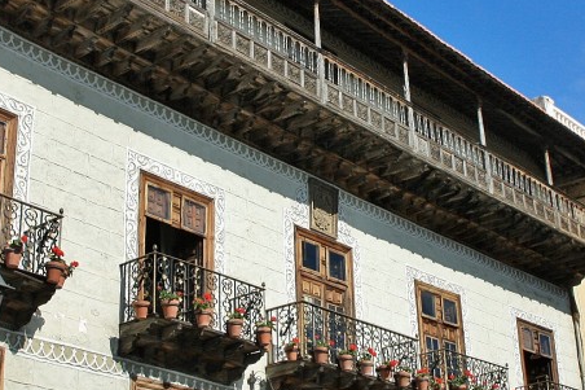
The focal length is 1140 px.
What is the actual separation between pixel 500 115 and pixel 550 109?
7.25 meters

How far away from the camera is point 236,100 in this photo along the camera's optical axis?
17756 mm

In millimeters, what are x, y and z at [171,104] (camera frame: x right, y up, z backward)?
(-1823, 1371, -17265)

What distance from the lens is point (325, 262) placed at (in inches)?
757

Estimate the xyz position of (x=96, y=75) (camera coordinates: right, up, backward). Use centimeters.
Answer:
(-278, 170, -1627)

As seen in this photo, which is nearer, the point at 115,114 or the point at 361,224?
the point at 115,114

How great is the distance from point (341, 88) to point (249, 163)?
81.9 inches

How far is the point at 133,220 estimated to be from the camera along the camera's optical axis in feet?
52.5

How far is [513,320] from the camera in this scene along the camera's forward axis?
2327cm

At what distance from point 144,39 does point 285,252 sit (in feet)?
14.2

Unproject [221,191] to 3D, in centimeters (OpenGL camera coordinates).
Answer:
(-108, 6, -1768)

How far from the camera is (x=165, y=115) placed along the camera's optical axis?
17.2 metres

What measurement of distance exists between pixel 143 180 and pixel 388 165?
5.37 meters

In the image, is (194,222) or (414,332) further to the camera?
(414,332)

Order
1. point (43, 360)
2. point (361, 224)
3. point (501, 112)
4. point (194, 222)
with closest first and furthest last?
point (43, 360) < point (194, 222) < point (361, 224) < point (501, 112)

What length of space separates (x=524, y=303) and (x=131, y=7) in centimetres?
1197

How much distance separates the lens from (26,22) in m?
15.4

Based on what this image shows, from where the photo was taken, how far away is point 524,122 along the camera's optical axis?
80.5ft

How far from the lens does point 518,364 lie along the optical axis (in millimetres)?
22874

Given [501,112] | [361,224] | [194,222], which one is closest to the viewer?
[194,222]

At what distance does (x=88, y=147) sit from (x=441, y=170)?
734 cm

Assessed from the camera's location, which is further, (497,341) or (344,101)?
(497,341)

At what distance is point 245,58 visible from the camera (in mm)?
16992
